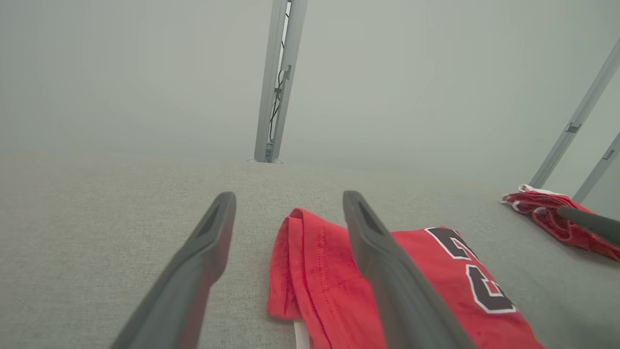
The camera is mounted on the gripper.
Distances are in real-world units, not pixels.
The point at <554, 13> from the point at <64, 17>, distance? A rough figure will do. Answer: Approximately 119 centimeters
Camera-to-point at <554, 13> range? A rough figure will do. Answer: Approximately 73 centimeters
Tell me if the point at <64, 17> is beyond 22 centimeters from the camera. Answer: Yep
